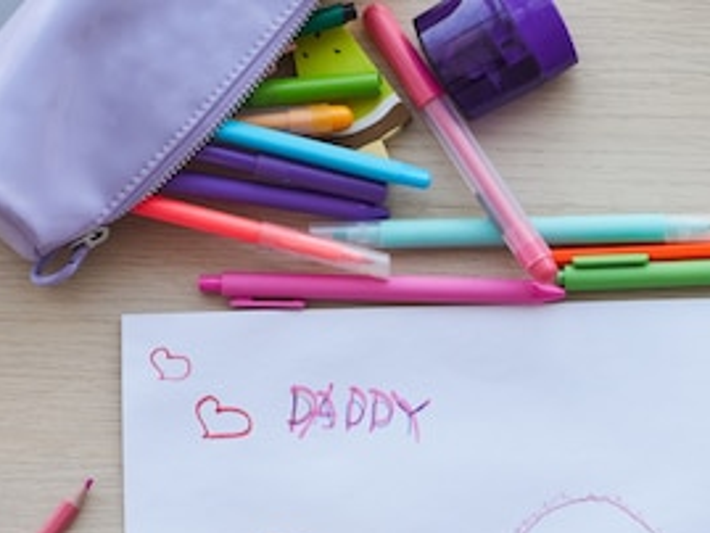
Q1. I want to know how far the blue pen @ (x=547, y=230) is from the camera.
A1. 102.1 centimetres

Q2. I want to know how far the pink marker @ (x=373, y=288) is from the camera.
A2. 102.3 centimetres

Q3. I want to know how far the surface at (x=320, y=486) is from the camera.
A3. 102.5 centimetres

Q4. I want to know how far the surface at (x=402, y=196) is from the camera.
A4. 103.0 centimetres

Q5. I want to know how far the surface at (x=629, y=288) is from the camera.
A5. 102.4 centimetres

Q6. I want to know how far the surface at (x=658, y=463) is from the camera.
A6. 102.7 centimetres

